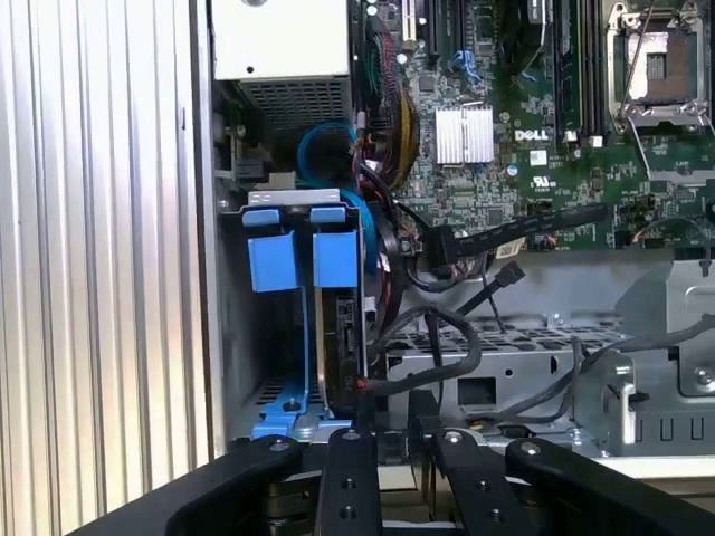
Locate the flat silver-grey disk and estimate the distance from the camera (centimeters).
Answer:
(337, 336), 22.0 centimeters

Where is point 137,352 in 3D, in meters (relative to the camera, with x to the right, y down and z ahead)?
(-0.186, 0.067, 0.370)

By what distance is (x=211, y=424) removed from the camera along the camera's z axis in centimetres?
20.5

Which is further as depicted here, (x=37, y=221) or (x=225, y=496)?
(x=37, y=221)

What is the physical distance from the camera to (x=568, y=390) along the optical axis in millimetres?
250

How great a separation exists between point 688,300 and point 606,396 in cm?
9.3

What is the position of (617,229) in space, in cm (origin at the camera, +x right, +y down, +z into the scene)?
(20.6, -3.4, 34.9)

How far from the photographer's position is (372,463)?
0.327 ft

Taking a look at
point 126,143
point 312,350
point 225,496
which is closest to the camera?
point 225,496

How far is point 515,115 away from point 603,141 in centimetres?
6.8

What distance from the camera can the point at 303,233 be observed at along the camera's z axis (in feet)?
0.734

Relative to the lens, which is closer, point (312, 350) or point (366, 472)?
point (366, 472)

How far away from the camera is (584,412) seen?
0.252 m

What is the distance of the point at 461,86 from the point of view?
0.344 metres

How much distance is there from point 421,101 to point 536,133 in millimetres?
94

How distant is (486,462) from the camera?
0.320 feet

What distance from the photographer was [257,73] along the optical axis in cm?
20.1

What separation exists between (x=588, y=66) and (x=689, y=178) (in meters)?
0.120

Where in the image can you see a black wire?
[438,249]
